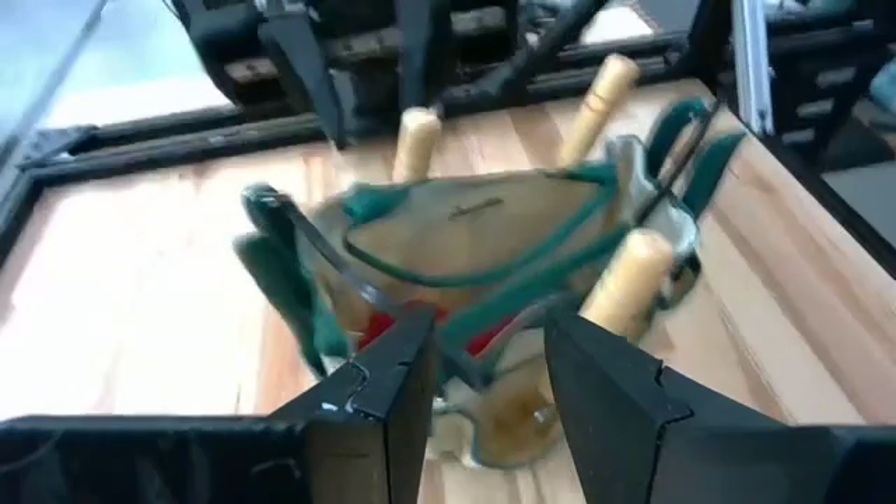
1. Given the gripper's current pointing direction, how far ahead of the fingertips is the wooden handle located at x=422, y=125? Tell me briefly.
12.0 cm forward.
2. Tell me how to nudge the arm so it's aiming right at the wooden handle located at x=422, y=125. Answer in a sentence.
Adjust 2.4 cm to the left and 4.0 cm up.
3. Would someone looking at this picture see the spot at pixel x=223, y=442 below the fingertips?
Yes.
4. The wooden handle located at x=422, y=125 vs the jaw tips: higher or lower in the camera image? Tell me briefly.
In the camera image, the wooden handle located at x=422, y=125 appears higher than the jaw tips.
